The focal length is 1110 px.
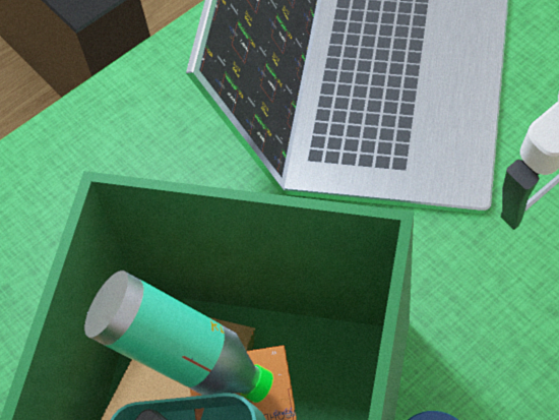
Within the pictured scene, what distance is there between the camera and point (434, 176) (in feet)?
3.998

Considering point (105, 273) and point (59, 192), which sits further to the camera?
point (59, 192)

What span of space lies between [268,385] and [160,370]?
0.325 ft

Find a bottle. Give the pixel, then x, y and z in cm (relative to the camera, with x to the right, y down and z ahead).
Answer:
(173,340), at (-8.4, 10.3, 87.5)

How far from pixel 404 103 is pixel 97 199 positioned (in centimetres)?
41.6

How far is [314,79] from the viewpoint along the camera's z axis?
1.303 metres

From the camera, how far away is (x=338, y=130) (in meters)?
1.260

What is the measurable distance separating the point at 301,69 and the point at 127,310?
521 millimetres

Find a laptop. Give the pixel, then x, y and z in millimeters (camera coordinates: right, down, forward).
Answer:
[355, 71], at (89, -163, 1304)

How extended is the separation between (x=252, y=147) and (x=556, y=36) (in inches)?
16.47

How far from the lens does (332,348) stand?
1130 mm

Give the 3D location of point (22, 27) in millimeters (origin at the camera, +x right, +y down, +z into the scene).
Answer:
(-494, -350, 2155)

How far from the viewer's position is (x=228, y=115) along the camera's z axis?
112.6cm

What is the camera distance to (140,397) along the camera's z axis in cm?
104.4

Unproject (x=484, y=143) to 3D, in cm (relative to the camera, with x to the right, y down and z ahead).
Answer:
(23.0, -7.4, 123.6)

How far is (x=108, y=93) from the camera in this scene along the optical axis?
133.3 centimetres

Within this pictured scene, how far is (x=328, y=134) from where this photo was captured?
126.0 cm
